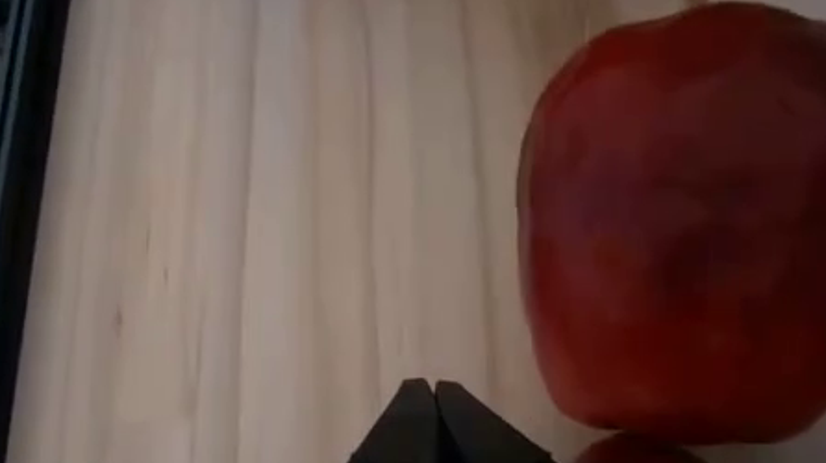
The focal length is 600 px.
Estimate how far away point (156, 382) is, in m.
0.235
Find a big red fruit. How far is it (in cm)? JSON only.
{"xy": [717, 230], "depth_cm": 9.8}
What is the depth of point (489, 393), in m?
0.176
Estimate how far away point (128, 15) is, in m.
0.302
